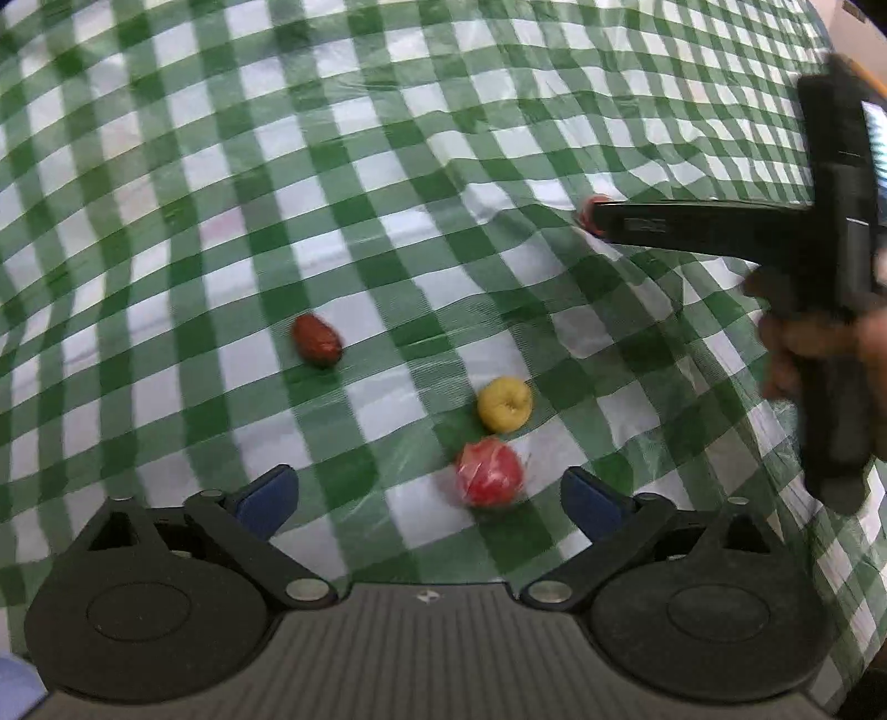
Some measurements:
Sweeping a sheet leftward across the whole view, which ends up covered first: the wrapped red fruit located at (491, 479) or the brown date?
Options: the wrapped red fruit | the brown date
the wrapped red fruit
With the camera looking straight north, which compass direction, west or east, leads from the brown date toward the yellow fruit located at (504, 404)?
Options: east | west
east
